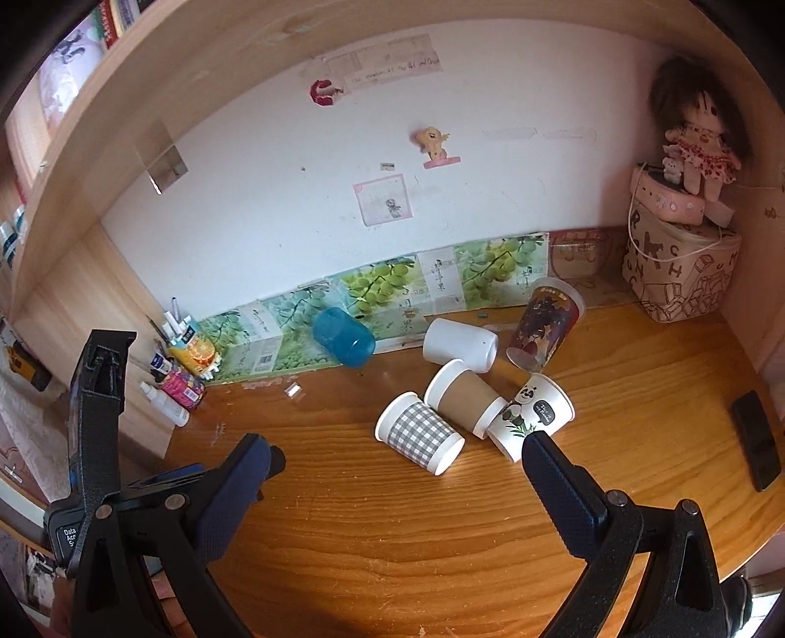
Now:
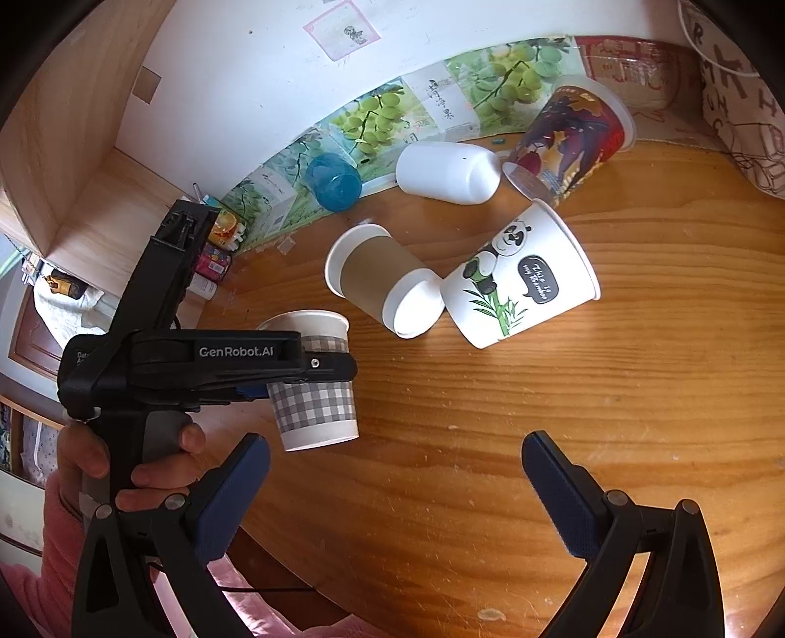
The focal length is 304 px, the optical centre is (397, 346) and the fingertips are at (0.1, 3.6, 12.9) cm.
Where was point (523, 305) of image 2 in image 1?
[538, 427]
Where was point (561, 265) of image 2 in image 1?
[555, 403]
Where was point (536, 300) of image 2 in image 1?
[544, 423]
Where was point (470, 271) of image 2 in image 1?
[507, 416]
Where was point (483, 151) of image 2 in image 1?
[493, 336]
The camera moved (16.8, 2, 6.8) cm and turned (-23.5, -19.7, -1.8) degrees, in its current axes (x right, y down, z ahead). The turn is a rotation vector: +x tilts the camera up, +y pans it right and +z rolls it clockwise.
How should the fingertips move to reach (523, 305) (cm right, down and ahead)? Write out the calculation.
Match in image 1: (538, 427)
Lens distortion: too large to triangulate
Estimated depth ≈ 15.3 cm
Right of the camera ≈ 6.8 cm
Down from the camera ≈ -2.2 cm
From the fingertips = (right, down, depth) - fingertips = (6.8, -2.2, 15.3) - (0.1, 3.6, 12.9) = (6.7, -5.8, 2.4) cm
Would the fingertips close on that exact spot? no
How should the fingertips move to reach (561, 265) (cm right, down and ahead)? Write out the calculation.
Match in image 1: (555, 403)
Lens distortion: too large to triangulate
Estimated depth ≈ 13.6 cm
Right of the camera ≈ 8.4 cm
Down from the camera ≈ -4.1 cm
From the fingertips = (right, down, depth) - fingertips = (8.4, -4.1, 13.6) - (0.1, 3.6, 12.9) = (8.3, -7.7, 0.7) cm
Would the fingertips close on that exact spot? no
